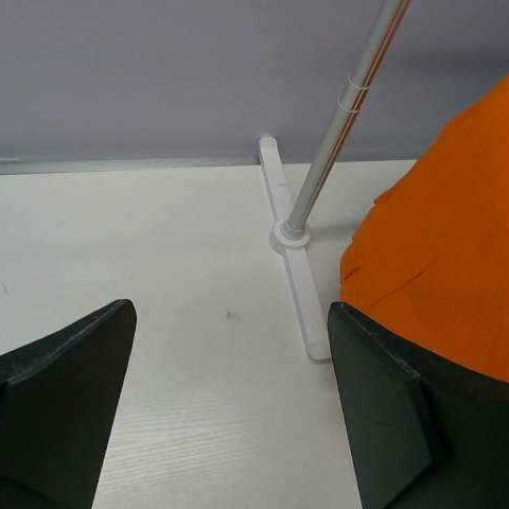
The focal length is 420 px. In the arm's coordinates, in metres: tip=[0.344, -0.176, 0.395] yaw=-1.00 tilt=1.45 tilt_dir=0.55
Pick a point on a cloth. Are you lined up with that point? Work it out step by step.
Cloth: pixel (467, 260)
Going straight down, the gripper lands at: (195, 452)
Gap right in the picture ≈ 0.186 m
Gap up in the picture ≈ 0.101 m
Picture right, in the arm's axes = (cos(yaw), sin(yaw)) = (cos(-1.00), sin(-1.00)) = (0.540, -0.841)
Picture up, in the arm's axes = (-sin(yaw), cos(yaw)) = (0.841, 0.540)
Move = gap right × picture right + gap up × picture up = 0.186 × (0.540, -0.841) + 0.101 × (0.841, 0.540) = (0.185, -0.102) m
Target = tip + move = (0.344, -0.176) + (0.185, -0.102) = (0.529, -0.278) m
Length of the move = √(0.185² + (-0.102)²) = 0.211 m
Lined up (within 0.02 m)? 0.211 ≥ 0.02, so no
